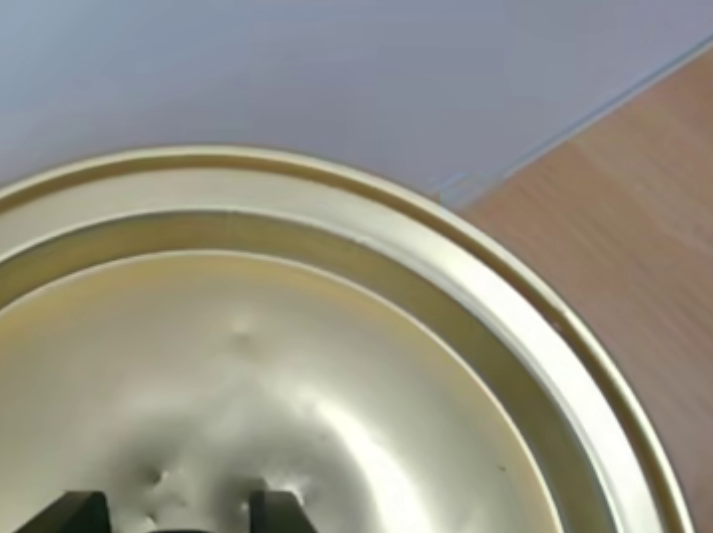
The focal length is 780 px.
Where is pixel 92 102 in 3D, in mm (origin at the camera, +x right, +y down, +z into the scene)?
(-125, -78, 361)

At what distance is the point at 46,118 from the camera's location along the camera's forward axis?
355mm

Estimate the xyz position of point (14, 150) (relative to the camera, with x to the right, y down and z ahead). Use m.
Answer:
(-0.157, -0.054, 0.347)

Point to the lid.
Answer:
(210, 372)

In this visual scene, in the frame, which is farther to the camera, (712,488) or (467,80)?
(467,80)

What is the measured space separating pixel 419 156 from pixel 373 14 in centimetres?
8.6

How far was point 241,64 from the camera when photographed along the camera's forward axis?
0.374m

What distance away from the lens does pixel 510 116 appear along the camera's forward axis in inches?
14.36

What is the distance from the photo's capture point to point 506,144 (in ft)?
1.175

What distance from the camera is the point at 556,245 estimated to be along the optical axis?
13.27 inches

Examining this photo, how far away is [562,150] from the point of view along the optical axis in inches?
14.17

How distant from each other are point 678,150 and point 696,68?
0.159 ft

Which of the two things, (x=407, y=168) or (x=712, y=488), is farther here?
(x=407, y=168)

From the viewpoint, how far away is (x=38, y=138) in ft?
1.149

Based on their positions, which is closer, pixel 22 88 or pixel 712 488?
pixel 712 488

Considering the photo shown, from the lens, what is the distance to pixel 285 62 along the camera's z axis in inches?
14.78

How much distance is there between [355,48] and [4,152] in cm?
17.2

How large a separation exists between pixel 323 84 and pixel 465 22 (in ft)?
0.252
